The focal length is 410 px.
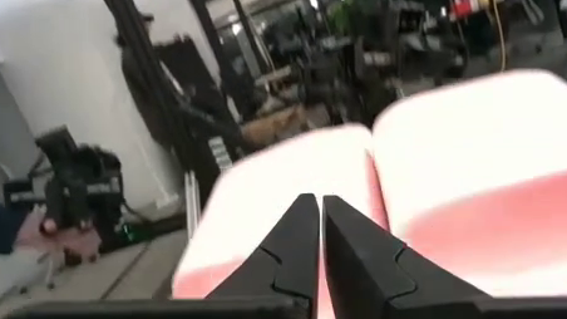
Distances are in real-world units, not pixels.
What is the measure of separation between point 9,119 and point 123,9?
451.4 centimetres

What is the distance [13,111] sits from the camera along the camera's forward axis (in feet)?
14.604

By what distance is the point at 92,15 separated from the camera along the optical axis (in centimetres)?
419.2

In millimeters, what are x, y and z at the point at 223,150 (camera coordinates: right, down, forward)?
(-287, -47, 1978)

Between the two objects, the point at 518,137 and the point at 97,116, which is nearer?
the point at 518,137

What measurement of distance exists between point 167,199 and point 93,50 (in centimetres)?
179.3

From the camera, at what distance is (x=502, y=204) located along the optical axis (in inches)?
5.58

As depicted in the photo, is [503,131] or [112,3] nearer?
[503,131]

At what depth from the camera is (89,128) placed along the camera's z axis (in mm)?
4571

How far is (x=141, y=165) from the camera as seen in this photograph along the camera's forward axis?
470.2 cm

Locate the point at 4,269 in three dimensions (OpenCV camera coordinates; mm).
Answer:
(-2420, 949, 3600)

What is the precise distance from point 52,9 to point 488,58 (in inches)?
186.08

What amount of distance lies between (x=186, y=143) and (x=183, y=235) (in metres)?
0.184

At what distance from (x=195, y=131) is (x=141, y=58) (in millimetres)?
167

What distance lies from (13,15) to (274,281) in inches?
208.40

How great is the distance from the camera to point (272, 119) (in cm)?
184.3

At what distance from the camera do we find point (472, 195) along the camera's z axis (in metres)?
0.144

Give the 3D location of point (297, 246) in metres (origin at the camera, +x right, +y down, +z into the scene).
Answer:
(0.003, 0.016, 0.075)

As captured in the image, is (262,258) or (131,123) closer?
(262,258)

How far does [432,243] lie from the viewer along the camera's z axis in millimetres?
149

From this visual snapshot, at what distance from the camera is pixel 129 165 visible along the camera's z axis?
4705mm

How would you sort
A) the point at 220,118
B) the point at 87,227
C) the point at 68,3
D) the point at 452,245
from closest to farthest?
the point at 452,245
the point at 87,227
the point at 220,118
the point at 68,3

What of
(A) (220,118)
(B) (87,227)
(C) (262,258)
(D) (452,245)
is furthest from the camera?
(A) (220,118)
